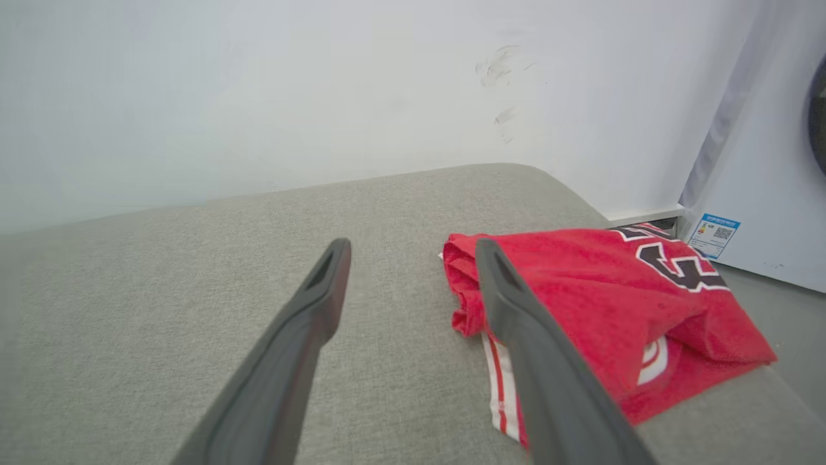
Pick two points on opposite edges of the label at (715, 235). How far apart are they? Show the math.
True size ≈ 8.0 cm
Edges: (698, 224), (728, 243)
Size in the image = sqrt((728 - 698)^2 + (243 - 224)^2) = 36 px
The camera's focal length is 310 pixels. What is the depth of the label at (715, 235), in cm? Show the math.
Distance from the camera = focal length * true size / size in the image = 310 * 8.0 / 36 = 68.9 cm
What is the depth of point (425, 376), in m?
0.206
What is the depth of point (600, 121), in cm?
64.9
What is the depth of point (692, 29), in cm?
56.7
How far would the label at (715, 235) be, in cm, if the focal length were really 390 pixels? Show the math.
Distance from the camera = focal length * true size / size in the image = 390 * 8.0 / 36 = 86.7 cm
